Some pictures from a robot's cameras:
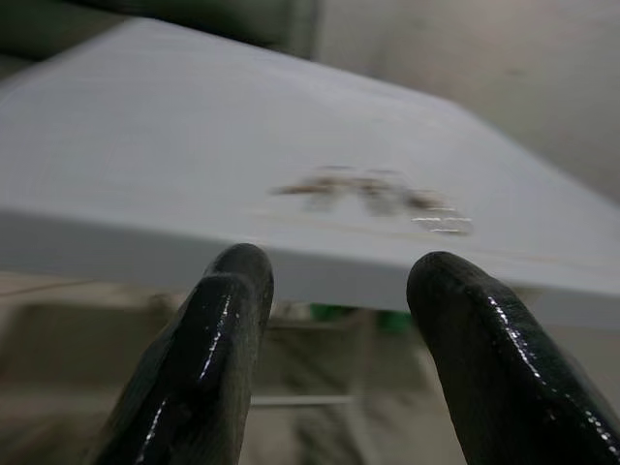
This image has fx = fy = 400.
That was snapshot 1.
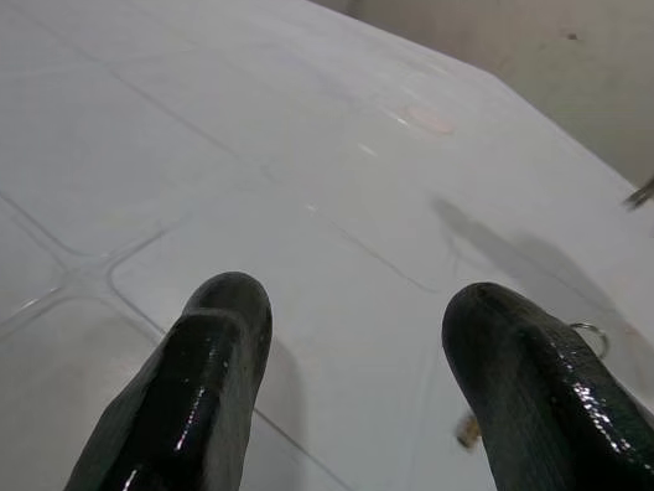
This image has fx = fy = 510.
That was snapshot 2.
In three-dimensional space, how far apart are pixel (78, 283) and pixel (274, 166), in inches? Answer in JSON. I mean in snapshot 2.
{"result_in": 5.4}
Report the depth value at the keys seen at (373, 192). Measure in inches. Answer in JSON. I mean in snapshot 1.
{"result_in": 13.5}
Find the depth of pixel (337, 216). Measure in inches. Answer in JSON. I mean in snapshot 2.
{"result_in": 9.8}
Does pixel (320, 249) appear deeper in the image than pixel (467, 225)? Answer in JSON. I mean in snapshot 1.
{"result": false}
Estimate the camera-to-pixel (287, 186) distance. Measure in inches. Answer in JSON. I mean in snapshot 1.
{"result_in": 12.1}
